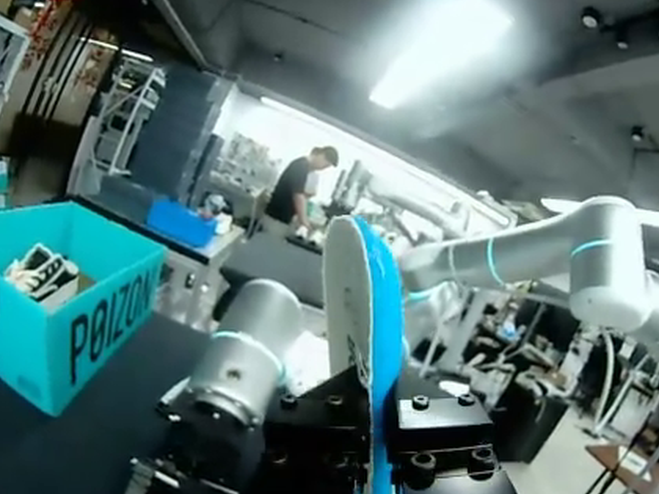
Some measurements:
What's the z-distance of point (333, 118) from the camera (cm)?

442

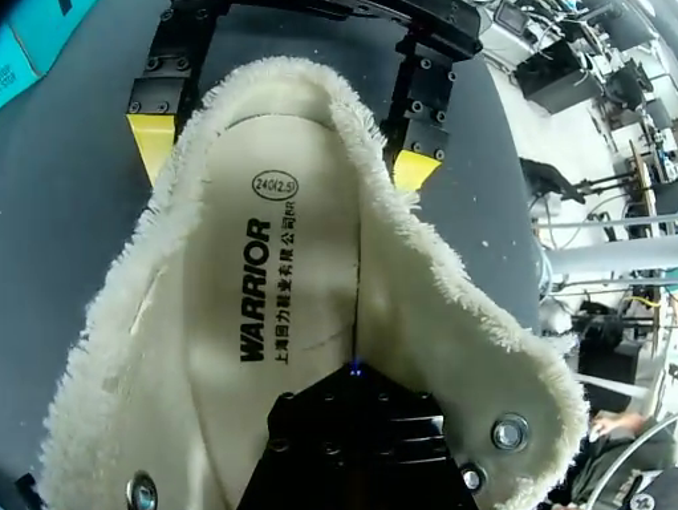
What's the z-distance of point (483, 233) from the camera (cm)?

16

